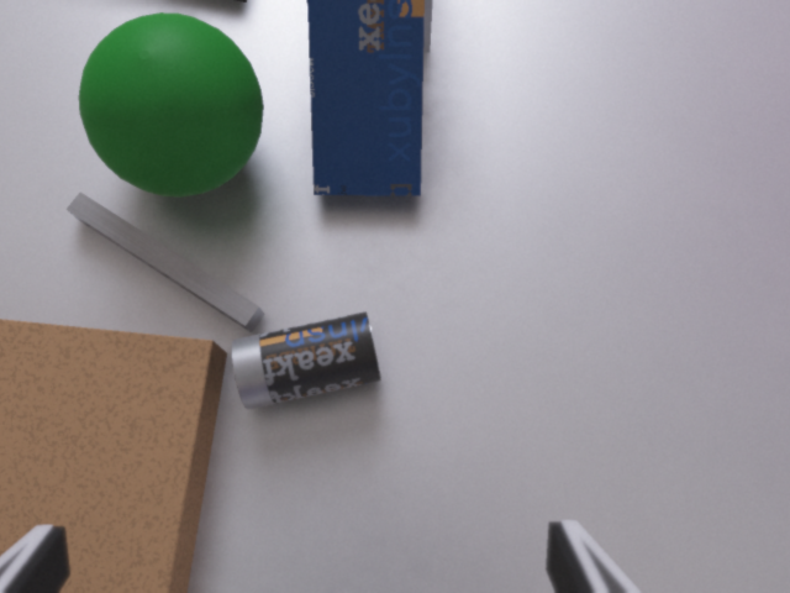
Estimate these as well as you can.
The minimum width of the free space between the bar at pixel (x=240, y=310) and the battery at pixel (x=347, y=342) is 0.5 cm.
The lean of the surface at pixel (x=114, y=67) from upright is 68 deg.
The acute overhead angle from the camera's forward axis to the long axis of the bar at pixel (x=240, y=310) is 54 deg.
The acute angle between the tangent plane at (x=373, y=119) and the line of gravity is 53 deg.
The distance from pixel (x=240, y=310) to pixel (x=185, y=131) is 6.8 cm.
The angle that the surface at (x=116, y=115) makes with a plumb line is 53 deg.
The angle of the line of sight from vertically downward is 16 deg.
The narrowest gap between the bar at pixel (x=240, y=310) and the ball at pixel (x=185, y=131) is 1.5 cm.
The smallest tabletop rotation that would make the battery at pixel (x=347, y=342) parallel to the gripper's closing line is 11 deg.
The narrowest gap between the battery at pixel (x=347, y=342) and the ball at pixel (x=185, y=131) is 5.7 cm.
